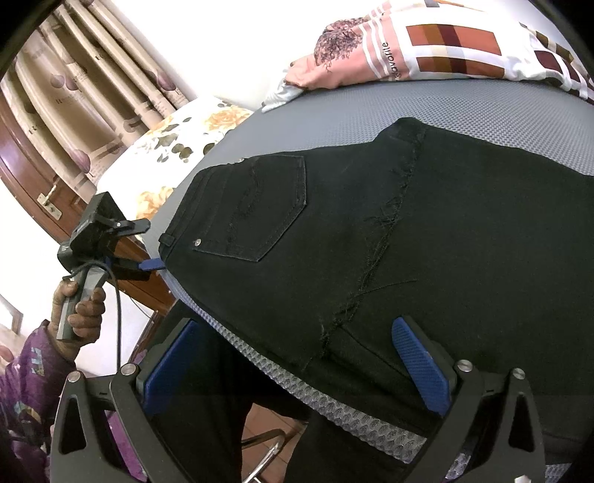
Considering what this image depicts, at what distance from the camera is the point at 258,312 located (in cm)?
16.2

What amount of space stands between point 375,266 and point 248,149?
1.321 ft

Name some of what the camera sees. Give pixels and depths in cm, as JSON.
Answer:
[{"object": "black pants", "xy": [389, 238], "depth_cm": 13.6}]

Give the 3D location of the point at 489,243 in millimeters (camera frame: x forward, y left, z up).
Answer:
(96, -111, 5)

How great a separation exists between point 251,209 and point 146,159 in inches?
26.29

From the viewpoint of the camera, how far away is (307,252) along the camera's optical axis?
0.165 metres

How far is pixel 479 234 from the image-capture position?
10.1 cm

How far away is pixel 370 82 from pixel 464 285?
48.3 centimetres

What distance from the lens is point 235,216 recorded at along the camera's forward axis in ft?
0.743

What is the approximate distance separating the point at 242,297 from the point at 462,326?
0.154m

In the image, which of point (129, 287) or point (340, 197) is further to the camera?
point (129, 287)

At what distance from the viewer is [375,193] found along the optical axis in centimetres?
15.5

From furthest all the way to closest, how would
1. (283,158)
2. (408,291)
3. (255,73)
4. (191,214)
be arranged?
(255,73) → (191,214) → (283,158) → (408,291)

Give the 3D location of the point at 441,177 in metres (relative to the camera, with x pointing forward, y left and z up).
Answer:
(0.132, -0.103, 0.053)

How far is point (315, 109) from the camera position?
0.404m

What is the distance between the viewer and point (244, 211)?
0.723 feet

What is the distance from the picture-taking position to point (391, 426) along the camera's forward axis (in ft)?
0.273

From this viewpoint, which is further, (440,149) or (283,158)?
(283,158)
